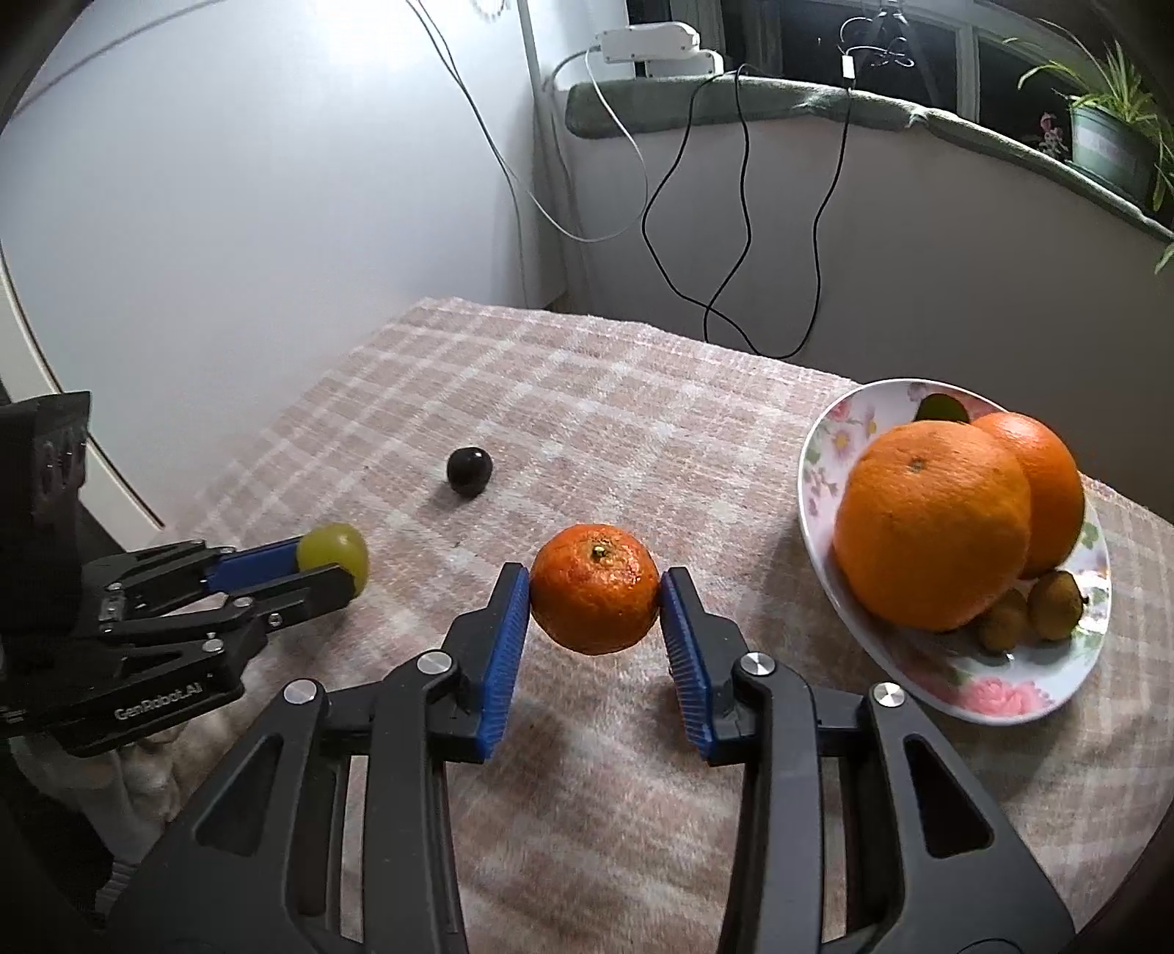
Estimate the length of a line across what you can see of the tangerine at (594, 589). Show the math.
Physical size ~ 3.8 cm
Edges: (593, 656), (596, 524)
Size in pixels = sqrt((596 - 593)**2 + (656 - 524)**2) = 132 px
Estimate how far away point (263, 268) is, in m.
0.282
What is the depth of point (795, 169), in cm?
36.9
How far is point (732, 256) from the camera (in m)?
0.477
